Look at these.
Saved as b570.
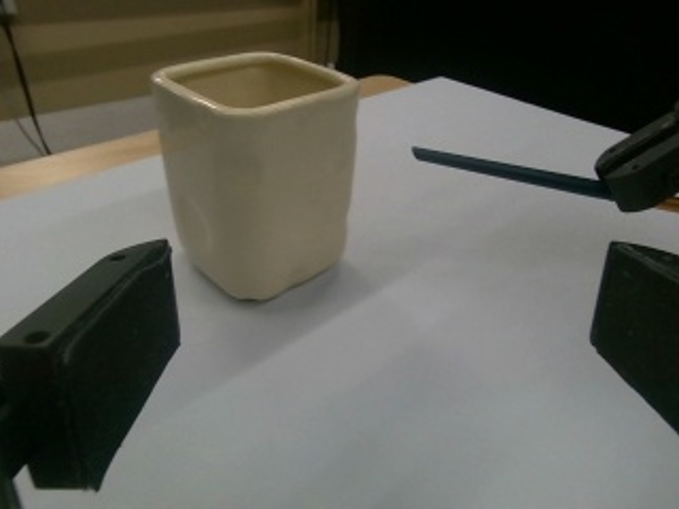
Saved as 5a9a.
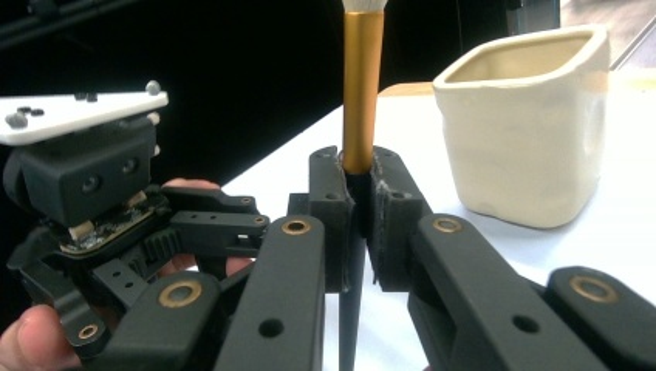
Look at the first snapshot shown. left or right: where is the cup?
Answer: Left.
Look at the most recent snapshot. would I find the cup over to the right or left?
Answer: Right.
